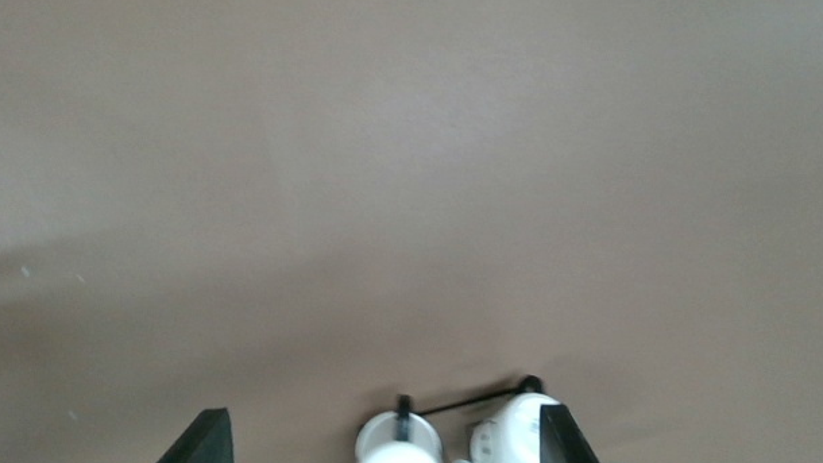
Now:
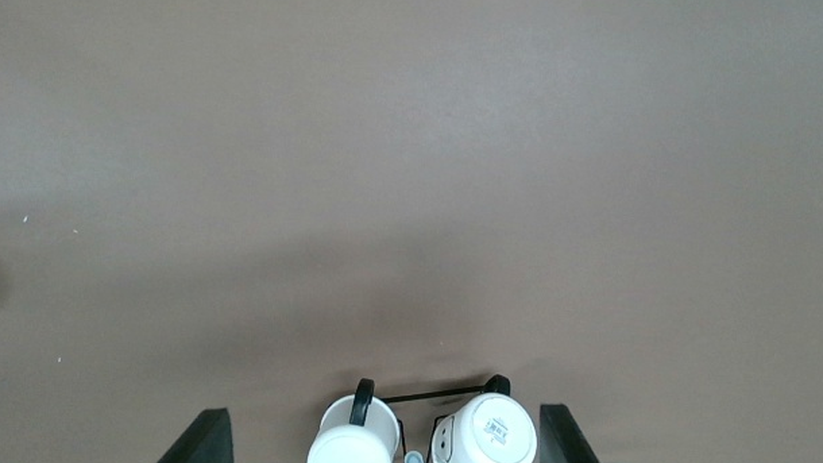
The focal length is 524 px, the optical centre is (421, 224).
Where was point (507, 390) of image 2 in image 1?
[541, 389]
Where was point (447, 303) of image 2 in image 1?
[468, 310]
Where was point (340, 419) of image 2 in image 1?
[383, 437]
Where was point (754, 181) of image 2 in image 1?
[744, 163]
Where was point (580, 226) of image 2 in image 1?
[589, 221]
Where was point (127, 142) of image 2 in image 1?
[128, 182]
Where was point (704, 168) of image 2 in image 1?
[697, 155]
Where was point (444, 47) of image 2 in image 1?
[443, 61]
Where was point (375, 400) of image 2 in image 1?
[411, 415]
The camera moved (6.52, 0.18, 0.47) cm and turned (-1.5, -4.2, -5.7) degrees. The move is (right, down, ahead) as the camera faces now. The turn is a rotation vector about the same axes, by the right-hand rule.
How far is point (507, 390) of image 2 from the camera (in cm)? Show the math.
In image 1: (541, 389)
Lens distortion: small
Corrected for the turn = (541, 389) rotated by (1.5, 4.2, 5.7) degrees = (564, 390)
Shift in x = 564 − 507 = 57 px
Pixels from centre = 564 − 421 = 143 px
Depth = (focal length × move right − pixels from centre × move ahead) ÷ shift = (524 × 6.52 − 143 × 0.47) ÷ 57 = (3416.48 − 67.21) ÷ 57 = 3349.27 ÷ 57 = 58.8 cm
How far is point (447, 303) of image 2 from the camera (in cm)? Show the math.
In image 1: (468, 310)
Lens distortion: small
Corrected for the turn = (468, 310) rotated by (1.5, 4.2, 5.7) degrees = (499, 303)
Shift in x = 499 − 447 = 52 px
Pixels from centre = 499 − 421 = 78 px
Depth = (focal length × move right − pixels from centre × move ahead) ÷ shift = (524 × 6.52 − 78 × 0.47) ÷ 52 = (3416.48 − 36.66) ÷ 52 = 3379.82 ÷ 52 = 65.0 cm
